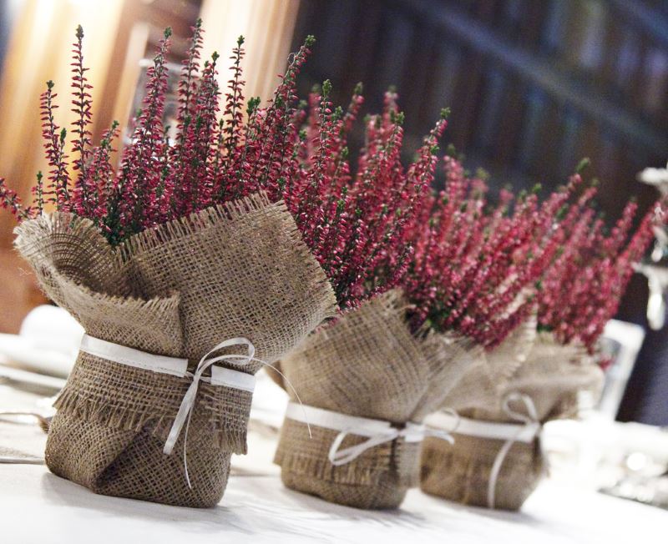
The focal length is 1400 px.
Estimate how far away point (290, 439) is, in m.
0.98
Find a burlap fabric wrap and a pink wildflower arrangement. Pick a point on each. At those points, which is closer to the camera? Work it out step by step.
Burlap fabric wrap: pixel (178, 322), depth ~ 76.6 cm
Pink wildflower arrangement: pixel (360, 196), depth ~ 86.2 cm
Depths: 76.6 < 86.2
Answer: burlap fabric wrap
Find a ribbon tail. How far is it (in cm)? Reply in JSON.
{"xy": [180, 418], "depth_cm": 76.8}
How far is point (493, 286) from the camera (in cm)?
98.7
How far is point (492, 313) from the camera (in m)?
0.98
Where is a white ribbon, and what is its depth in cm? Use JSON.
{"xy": [183, 373], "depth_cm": 77.8}
